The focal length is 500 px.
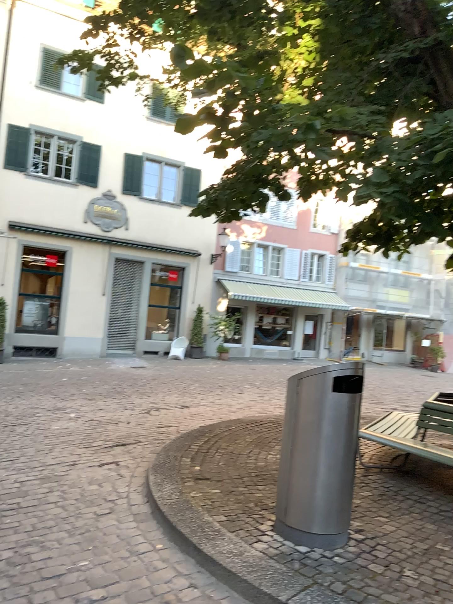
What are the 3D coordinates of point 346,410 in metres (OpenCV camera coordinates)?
(0.76, 0.73, 3.16)

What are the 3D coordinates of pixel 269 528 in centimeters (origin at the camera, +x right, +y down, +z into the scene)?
(28, 153, 329)

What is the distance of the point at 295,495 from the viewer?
10.7ft

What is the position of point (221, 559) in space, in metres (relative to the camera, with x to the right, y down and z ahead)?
(-0.02, 1.53, 2.92)

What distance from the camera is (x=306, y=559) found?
2920mm

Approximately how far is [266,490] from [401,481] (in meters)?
1.31

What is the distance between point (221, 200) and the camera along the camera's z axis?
14.5 ft

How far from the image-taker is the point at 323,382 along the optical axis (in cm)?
326

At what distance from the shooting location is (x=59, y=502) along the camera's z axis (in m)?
3.85

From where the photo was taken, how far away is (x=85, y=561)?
3004 mm

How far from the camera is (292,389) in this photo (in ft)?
10.8

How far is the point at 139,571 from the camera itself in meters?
2.92

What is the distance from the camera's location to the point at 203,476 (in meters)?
4.32

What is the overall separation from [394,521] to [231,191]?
2920mm
